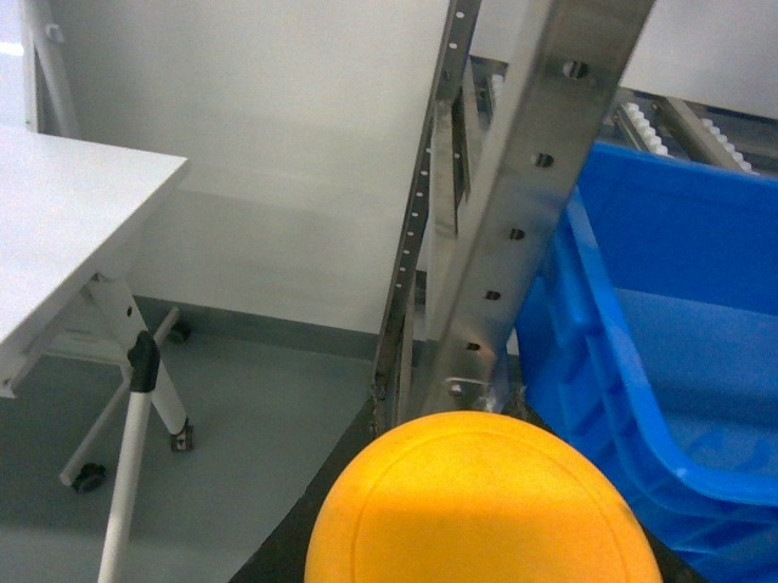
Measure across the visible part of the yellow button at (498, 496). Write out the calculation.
Actual size ≈ 4.0 cm
Endpoints: (327, 496), (620, 496)
Size in the image = 620 − 327 = 293 px
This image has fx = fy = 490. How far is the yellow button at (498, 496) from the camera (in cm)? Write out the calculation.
Depth = focal length × actual size ÷ size in the image = 490 × 4.0 ÷ 293 = 6.7 cm
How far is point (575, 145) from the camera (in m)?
0.27
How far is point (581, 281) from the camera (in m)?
0.31
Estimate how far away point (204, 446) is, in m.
1.16
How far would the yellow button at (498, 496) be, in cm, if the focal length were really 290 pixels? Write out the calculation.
Depth = focal length × actual size ÷ size in the image = 290 × 4.0 ÷ 293 = 4.0 cm
